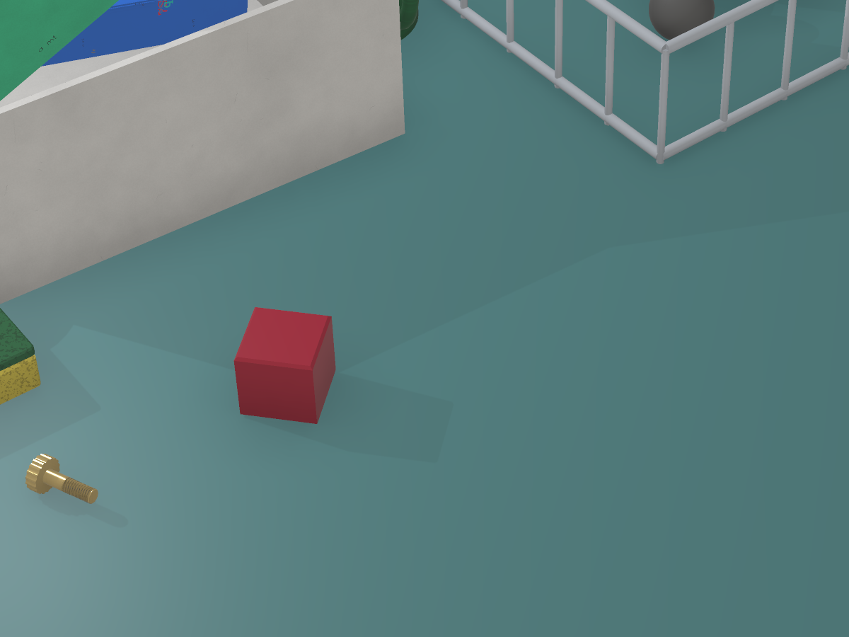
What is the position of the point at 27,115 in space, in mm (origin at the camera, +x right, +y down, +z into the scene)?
(-204, -104, 1186)

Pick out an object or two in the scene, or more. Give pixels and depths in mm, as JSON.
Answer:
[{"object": "cube", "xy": [285, 365], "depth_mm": 1148}]

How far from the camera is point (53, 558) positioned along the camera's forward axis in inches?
43.75

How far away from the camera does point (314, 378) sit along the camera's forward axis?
115.2cm

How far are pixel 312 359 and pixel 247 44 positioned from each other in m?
0.195

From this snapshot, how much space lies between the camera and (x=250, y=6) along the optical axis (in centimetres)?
144.4

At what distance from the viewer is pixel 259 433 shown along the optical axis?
1.170m

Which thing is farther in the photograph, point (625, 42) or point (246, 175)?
point (625, 42)

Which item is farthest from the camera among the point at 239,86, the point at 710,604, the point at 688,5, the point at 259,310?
the point at 688,5

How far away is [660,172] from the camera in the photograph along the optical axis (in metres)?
1.315

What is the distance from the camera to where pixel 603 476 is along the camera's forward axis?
114.0 centimetres

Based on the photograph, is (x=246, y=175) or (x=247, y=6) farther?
(x=247, y=6)

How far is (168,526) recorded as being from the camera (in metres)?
1.124

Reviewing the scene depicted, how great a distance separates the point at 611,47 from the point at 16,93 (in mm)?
359

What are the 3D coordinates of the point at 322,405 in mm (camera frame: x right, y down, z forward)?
(-52, 44, 1178)

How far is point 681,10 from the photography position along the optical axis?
1379mm

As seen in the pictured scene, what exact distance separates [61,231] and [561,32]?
319 mm

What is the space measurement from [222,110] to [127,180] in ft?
0.211
